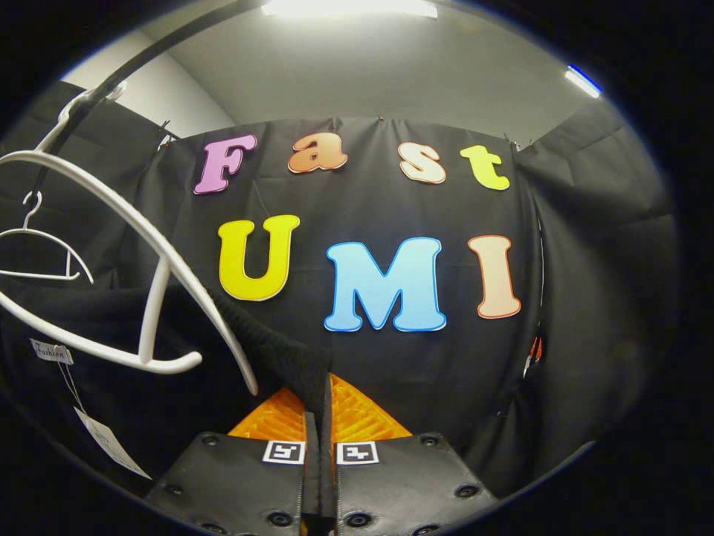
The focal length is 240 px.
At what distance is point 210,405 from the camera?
0.115 meters

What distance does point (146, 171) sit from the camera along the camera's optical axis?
740 millimetres

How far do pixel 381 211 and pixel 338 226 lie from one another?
151 millimetres

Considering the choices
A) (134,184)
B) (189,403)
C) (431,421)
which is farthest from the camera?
(134,184)

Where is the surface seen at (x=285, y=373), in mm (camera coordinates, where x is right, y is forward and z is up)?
(-35, 107, -62)

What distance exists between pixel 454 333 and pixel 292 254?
0.554 metres

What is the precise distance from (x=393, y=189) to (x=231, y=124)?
2.413 meters

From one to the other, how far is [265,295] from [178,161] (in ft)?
2.921

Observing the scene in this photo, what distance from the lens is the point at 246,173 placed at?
2.612 ft

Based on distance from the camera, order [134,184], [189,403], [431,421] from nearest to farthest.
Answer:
[189,403] < [431,421] < [134,184]

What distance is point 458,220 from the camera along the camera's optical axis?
73.1cm

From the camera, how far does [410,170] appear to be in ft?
2.636

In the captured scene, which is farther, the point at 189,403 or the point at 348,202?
the point at 348,202

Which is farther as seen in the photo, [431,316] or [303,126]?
[303,126]

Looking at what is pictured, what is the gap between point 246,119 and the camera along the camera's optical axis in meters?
1.896

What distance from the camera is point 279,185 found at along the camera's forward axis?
779 millimetres

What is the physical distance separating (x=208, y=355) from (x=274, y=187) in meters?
0.791

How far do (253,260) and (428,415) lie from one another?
0.776m

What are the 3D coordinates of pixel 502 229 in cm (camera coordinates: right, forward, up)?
(52.3, 72.2, 15.3)

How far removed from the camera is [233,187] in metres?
0.776

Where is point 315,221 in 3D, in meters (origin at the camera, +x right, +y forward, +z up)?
(-0.129, 0.737, 0.169)

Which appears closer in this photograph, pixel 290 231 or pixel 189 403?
pixel 189 403

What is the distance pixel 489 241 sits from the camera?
2.290 feet
